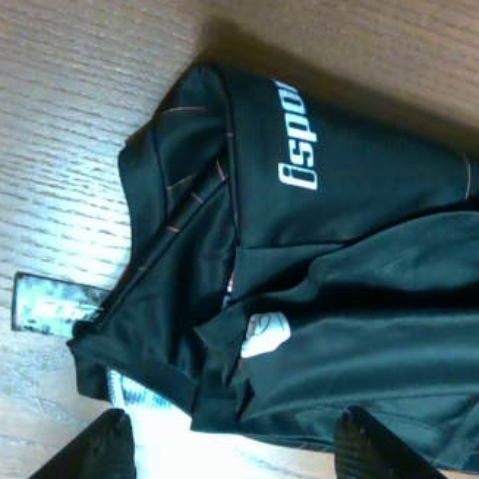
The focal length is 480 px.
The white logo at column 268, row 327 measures 1.8cm across.
